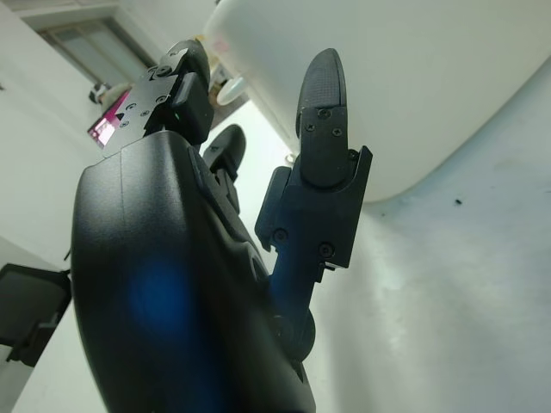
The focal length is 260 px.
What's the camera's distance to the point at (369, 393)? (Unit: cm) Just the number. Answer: 12.5
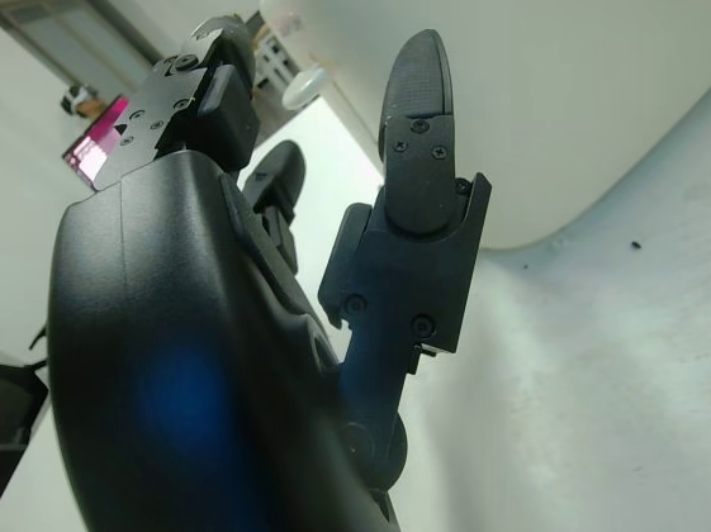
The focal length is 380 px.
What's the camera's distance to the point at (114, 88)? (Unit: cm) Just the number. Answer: 311.4
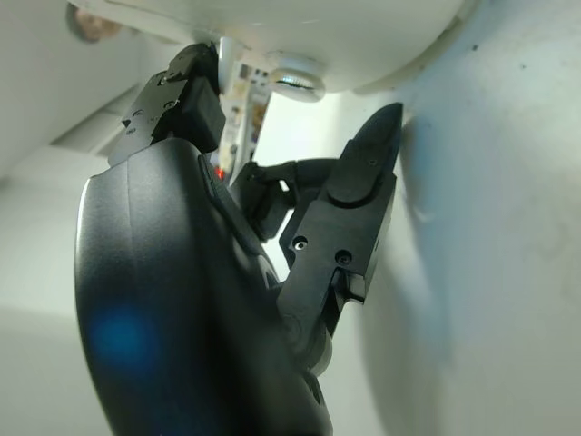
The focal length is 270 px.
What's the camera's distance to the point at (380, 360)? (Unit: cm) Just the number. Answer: 10.4
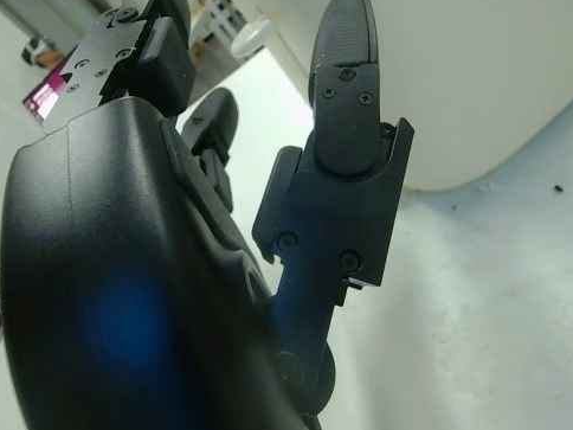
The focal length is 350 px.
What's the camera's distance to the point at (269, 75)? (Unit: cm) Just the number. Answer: 50.9
